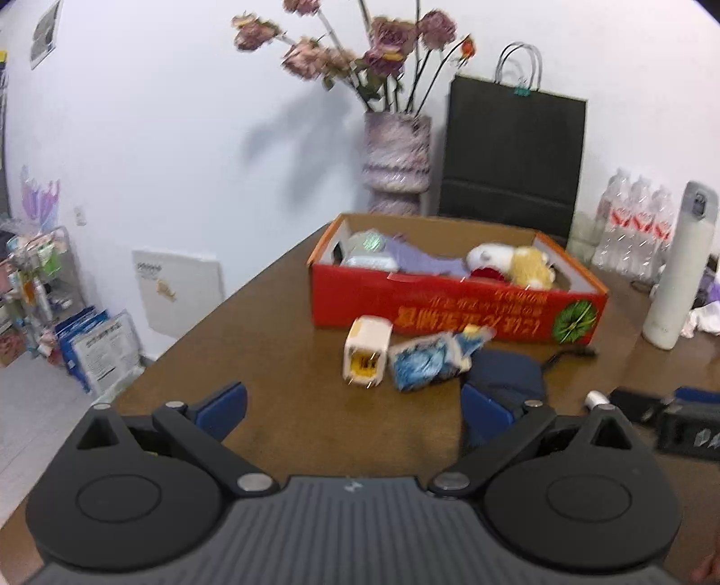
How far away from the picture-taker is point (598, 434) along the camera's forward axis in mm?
72

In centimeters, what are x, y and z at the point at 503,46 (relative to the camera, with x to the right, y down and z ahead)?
(29.4, -50.8, 47.6)

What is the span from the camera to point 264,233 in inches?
32.38

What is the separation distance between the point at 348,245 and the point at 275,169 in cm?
39.9

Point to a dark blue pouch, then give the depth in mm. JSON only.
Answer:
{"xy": [506, 376], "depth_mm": 239}

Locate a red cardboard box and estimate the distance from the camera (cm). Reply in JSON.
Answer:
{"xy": [449, 308], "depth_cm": 31.5}

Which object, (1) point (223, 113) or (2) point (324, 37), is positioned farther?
(1) point (223, 113)

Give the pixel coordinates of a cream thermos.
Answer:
(677, 266)

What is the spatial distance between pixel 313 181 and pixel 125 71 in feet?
2.645

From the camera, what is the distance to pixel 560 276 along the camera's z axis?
40.1cm

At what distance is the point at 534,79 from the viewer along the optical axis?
1.608 feet

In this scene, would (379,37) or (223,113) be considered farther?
(223,113)

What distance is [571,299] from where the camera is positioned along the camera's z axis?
294mm

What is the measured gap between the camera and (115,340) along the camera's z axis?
1.114 meters

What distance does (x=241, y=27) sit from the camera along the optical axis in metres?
0.399

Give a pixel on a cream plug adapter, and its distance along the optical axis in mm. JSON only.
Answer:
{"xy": [365, 351], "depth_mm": 258}

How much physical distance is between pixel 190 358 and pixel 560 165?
609mm

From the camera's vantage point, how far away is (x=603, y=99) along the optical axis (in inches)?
17.83

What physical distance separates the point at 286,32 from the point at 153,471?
843 millimetres

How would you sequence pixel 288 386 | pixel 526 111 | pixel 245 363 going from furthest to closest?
pixel 526 111 > pixel 245 363 > pixel 288 386

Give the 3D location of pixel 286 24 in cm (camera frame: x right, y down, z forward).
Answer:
(-15.9, -63.6, 56.6)

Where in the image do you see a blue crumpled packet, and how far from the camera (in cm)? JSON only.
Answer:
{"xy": [428, 360], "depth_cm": 26.3}

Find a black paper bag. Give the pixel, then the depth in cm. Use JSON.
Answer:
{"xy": [513, 153], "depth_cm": 49.3}
